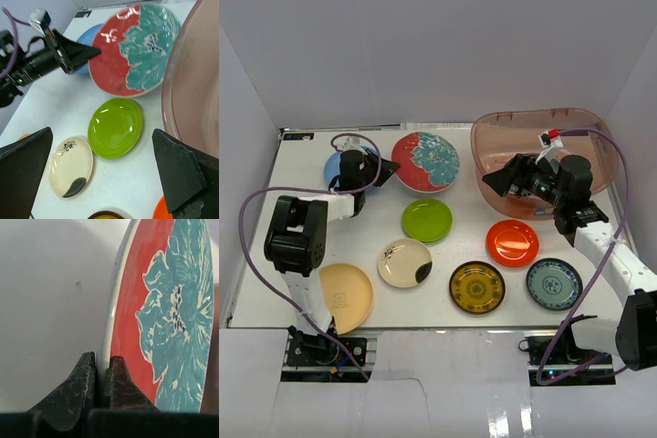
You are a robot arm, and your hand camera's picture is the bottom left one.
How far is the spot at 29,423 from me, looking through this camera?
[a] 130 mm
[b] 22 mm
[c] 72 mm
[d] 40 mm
[d] 40 mm
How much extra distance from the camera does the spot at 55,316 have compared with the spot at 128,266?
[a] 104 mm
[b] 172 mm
[a] 104 mm
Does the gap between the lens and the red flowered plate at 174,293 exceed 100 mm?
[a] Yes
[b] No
[a] Yes
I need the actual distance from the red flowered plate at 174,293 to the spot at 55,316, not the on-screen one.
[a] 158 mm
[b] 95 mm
[b] 95 mm
